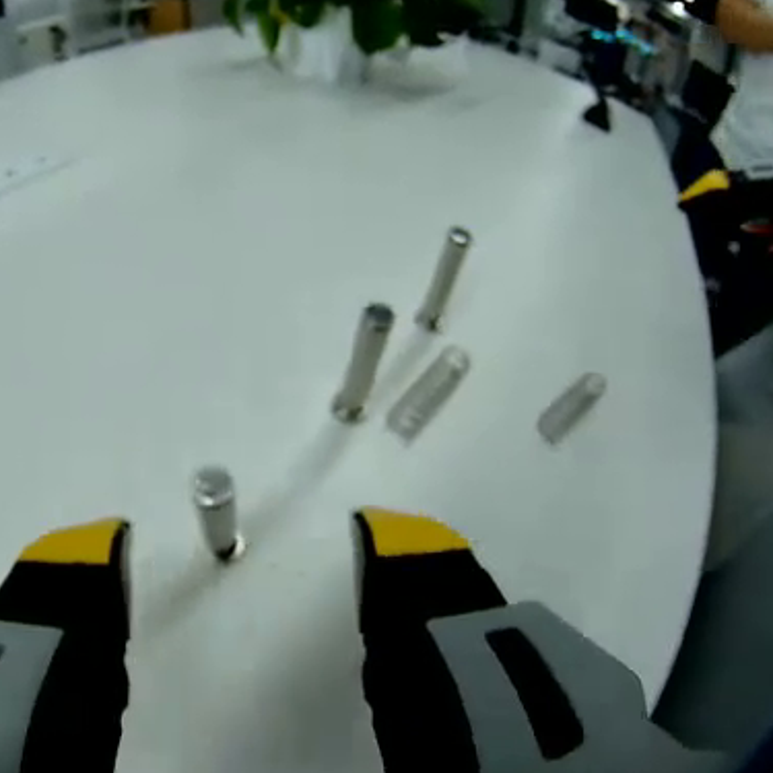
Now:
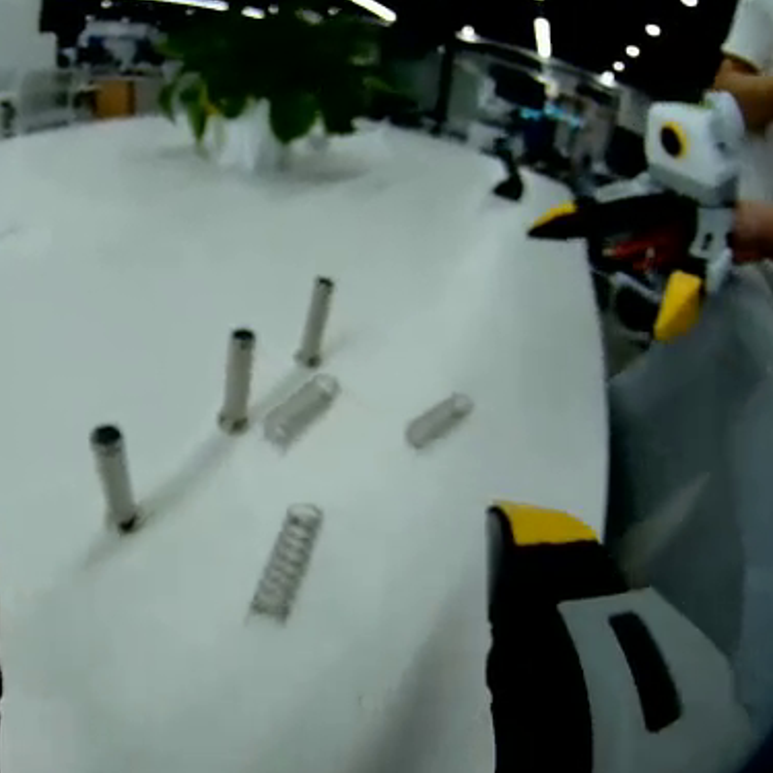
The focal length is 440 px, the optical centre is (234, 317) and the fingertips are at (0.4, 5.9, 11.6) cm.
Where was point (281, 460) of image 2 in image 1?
[406, 455]
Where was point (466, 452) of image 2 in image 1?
[599, 447]
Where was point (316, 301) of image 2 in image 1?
[446, 260]
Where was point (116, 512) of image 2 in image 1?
[215, 544]
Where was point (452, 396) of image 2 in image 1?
[585, 376]
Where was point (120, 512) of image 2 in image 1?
[219, 539]
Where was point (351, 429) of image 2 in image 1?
[479, 414]
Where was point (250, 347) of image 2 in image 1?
[386, 329]
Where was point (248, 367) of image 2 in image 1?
[380, 353]
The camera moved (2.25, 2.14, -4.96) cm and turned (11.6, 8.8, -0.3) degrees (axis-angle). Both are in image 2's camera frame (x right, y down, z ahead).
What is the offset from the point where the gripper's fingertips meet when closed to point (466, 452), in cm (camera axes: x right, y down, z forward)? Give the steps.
Same point in image 1: (599, 447)
Lens distortion: too large to triangulate
Depth by eye ≈ 21.7 cm
Right of the camera ≈ 13.2 cm
Down from the camera ≈ 7.7 cm
Offset = (right, down, depth) - fingertips = (13.2, 7.7, 21.7) - (0.4, 5.9, 11.6) = (12.8, 1.8, 10.1) cm
Between the fingers? no
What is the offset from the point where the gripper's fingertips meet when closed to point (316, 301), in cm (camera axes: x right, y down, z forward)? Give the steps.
Same point in image 1: (446, 260)
Lens distortion: too large to triangulate
Depth by eye ≈ 25.3 cm
Right of the camera = (x - centre x) × depth / focal length = (316 - 234) × 25.3 / 440 = 4.7 cm
Down from the camera = (y - centre y) × depth / focal length = (301 - 317) × 25.3 / 440 = -0.9 cm
Offset = (right, down, depth) - fingertips = (4.7, -0.9, 25.3) - (0.4, 5.9, 11.6) = (4.3, -6.8, 13.7) cm
Between the fingers? no
